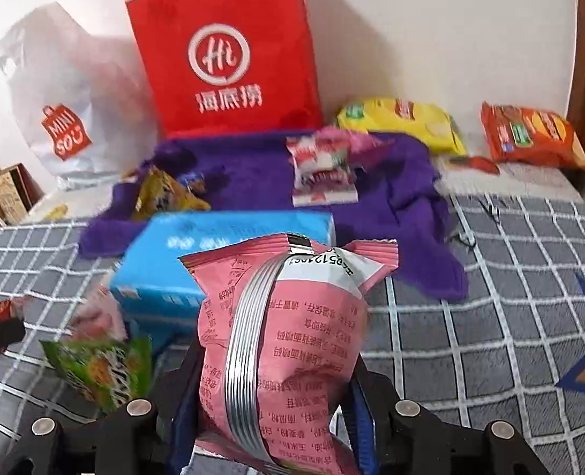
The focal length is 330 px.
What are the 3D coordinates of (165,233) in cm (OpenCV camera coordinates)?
(-9.7, -0.4, 24.1)

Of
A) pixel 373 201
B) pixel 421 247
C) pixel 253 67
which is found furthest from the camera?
pixel 253 67

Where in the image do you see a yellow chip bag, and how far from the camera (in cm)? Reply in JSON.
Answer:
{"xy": [406, 122], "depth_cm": 41.5}

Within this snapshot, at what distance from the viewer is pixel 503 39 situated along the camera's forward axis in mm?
370

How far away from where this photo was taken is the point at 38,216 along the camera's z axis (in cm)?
43.9

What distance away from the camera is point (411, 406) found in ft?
0.244

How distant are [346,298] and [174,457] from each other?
60 millimetres

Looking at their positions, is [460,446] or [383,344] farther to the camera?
[383,344]

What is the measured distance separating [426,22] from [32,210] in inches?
28.57

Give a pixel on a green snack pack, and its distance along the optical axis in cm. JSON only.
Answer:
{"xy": [106, 368], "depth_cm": 17.9}

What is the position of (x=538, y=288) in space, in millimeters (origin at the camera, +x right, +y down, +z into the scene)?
(212, 39, 224)

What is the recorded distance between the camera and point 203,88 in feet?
1.346

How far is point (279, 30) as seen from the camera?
1.126ft

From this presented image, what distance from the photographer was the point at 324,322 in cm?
8.1

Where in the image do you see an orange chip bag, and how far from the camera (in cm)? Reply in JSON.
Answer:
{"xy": [530, 133], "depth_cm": 38.1}

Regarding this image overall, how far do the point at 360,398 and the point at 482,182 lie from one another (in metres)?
0.370

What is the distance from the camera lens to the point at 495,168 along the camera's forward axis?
0.387 meters

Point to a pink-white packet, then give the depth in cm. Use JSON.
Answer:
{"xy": [323, 170], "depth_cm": 31.6}

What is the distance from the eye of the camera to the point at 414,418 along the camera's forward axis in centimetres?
6.9

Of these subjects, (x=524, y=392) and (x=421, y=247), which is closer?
(x=524, y=392)

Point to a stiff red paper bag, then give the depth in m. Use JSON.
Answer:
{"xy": [230, 52], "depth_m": 0.372}

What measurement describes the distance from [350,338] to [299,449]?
3.3 centimetres

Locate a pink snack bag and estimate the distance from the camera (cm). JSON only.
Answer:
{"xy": [289, 357], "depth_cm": 7.4}
